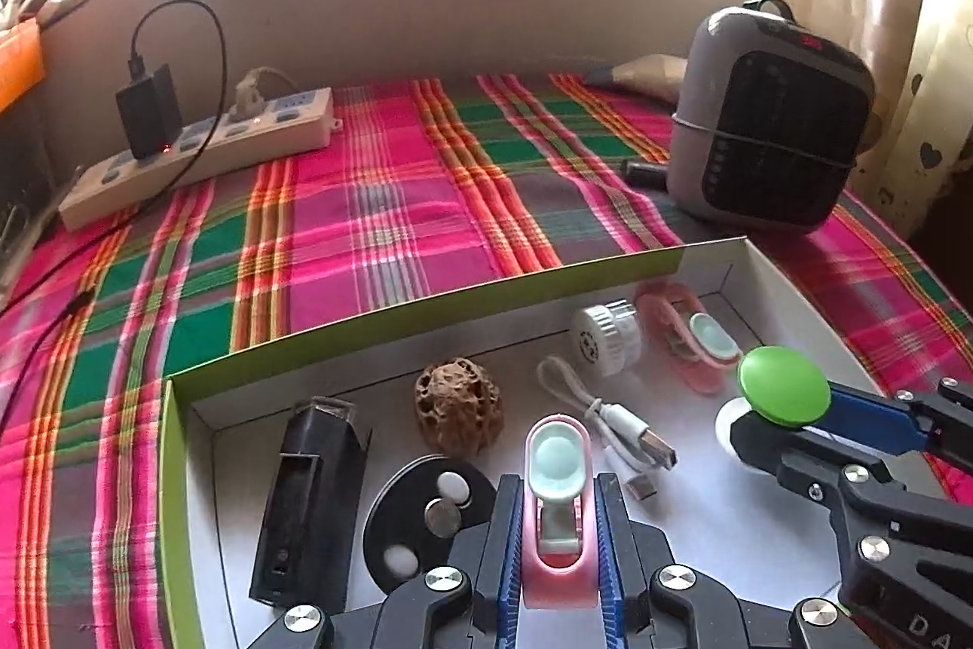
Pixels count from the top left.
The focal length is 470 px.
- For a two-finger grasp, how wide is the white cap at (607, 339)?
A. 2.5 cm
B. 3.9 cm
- A.
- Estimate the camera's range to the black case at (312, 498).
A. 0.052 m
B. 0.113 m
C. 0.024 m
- B.
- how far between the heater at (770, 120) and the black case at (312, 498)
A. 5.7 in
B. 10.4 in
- B.
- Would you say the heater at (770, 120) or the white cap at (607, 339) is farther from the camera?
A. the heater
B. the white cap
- A.
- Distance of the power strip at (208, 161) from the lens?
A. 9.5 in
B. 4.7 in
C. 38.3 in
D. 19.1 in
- A.
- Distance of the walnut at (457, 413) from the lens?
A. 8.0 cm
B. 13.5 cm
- B.
